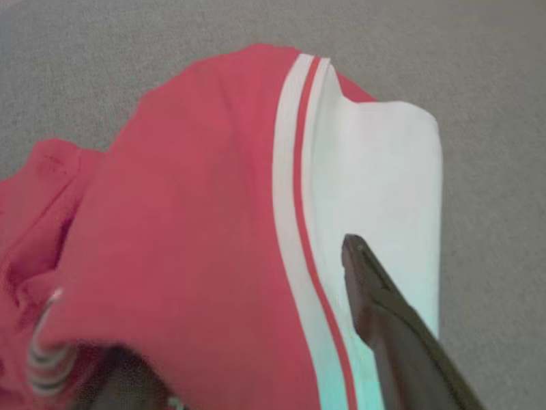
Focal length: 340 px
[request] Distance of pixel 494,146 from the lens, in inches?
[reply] It's 12.4 inches away.
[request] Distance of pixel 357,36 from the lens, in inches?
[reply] It's 12.7 inches away.
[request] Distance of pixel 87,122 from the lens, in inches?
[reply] It's 9.1 inches away.
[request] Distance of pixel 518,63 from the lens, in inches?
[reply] It's 14.7 inches away.
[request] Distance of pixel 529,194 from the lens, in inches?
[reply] It's 12.1 inches away.
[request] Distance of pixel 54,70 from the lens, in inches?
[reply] It's 9.7 inches away.
